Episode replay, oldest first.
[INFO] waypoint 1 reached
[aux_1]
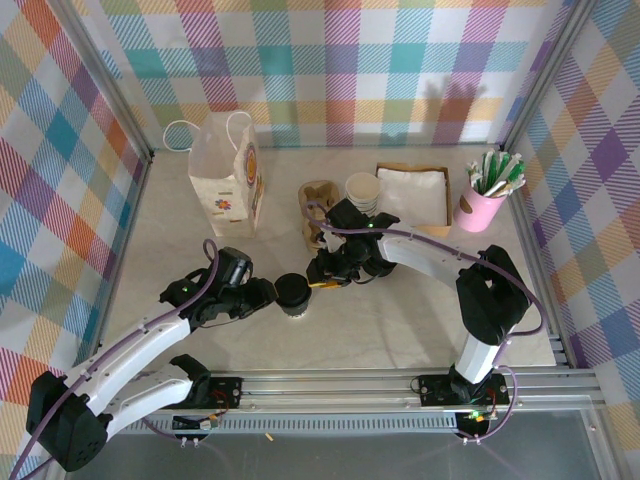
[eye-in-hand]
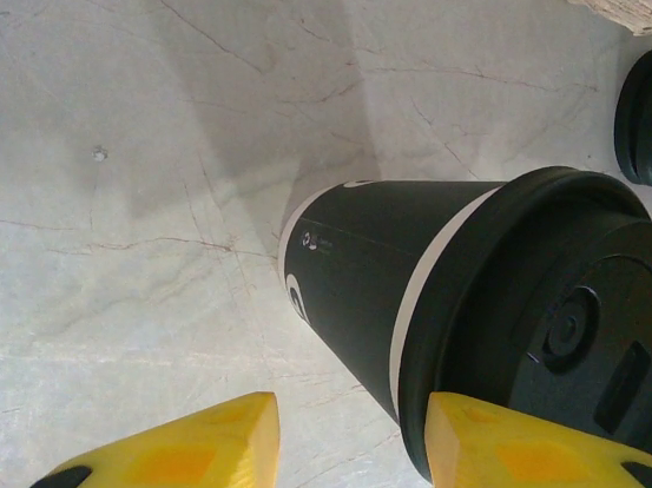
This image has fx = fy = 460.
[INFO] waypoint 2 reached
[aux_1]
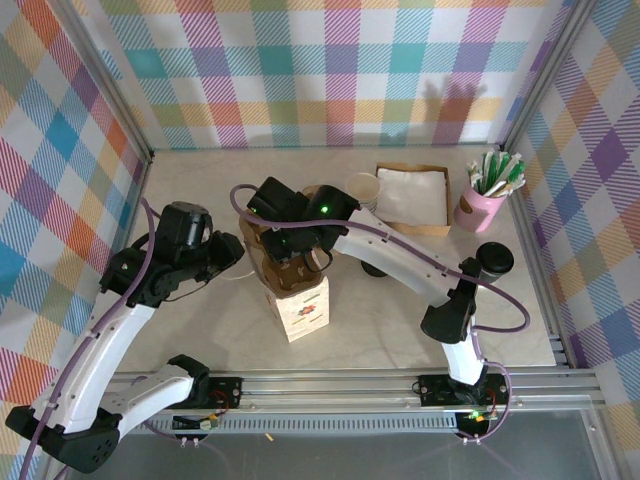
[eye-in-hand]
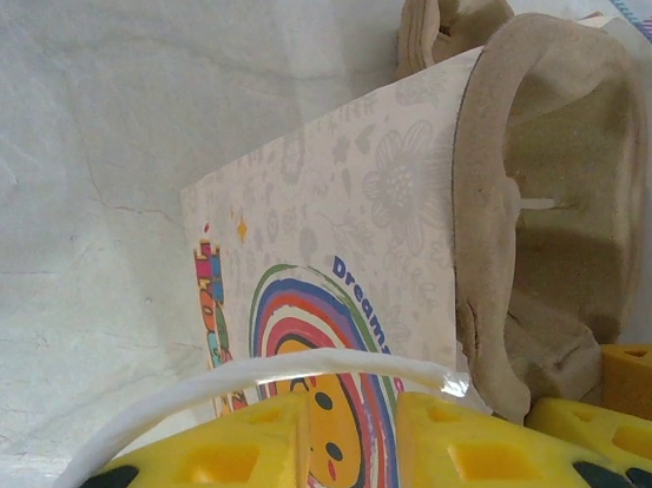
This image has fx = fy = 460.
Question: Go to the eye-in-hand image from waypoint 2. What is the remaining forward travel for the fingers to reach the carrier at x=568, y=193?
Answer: 3.6 in

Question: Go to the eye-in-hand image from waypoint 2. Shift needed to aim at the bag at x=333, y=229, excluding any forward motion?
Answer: 0.2 in to the left, 0.7 in up

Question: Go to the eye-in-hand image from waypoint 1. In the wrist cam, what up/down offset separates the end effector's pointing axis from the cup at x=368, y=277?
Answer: 0.4 in up

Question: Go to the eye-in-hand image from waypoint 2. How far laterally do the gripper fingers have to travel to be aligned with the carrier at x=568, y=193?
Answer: 3.1 in to the right

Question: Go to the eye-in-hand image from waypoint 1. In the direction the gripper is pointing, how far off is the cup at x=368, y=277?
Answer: 1.4 in

